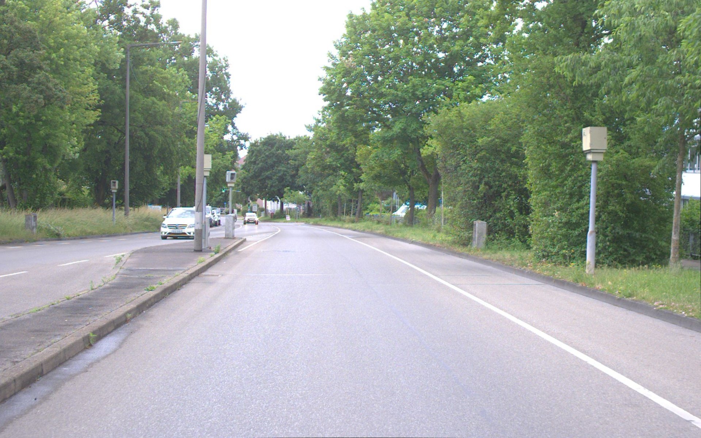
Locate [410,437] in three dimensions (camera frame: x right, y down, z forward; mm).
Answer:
(419, 1478, 8335)

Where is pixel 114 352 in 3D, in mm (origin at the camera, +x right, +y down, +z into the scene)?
(-2403, 1403, 12833)

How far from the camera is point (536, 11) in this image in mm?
29831

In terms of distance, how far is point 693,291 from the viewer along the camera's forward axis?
1865 centimetres

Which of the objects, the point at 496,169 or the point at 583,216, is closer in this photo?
the point at 583,216

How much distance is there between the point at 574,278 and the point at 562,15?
8.54 metres

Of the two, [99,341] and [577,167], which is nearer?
[99,341]

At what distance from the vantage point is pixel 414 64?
6465cm

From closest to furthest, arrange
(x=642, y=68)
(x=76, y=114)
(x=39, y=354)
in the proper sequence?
(x=39, y=354) < (x=642, y=68) < (x=76, y=114)

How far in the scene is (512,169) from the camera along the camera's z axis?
39.2 m

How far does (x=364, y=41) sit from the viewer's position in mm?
68529

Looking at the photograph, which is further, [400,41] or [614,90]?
[400,41]

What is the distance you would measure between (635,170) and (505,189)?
13367mm

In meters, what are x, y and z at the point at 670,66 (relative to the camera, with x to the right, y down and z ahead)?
(5.63, -2.56, 21.84)

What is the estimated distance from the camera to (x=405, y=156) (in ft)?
210

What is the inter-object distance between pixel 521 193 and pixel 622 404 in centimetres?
3036

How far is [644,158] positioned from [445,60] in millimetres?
38689

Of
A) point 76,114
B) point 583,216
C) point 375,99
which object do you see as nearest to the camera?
point 583,216

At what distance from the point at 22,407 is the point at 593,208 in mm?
20332

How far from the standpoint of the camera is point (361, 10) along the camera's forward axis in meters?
69.9

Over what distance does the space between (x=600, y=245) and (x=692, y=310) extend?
7924 millimetres

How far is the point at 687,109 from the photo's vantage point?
2155cm

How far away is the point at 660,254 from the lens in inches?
1081
